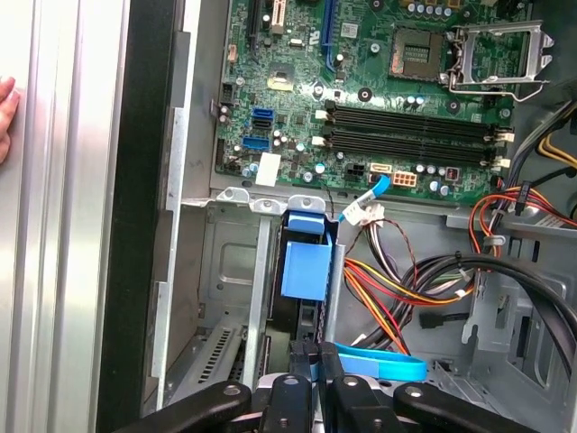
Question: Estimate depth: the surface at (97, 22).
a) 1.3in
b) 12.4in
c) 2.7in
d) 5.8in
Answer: b) 12.4in

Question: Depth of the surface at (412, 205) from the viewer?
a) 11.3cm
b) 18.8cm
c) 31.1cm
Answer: c) 31.1cm

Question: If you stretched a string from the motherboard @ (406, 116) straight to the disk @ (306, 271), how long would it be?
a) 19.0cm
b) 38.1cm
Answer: a) 19.0cm

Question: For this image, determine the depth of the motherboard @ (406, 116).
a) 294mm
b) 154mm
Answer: a) 294mm

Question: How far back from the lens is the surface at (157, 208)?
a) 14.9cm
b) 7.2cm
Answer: a) 14.9cm

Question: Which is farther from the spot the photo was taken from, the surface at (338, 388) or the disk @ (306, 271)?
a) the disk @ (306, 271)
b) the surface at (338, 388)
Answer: a) the disk @ (306, 271)

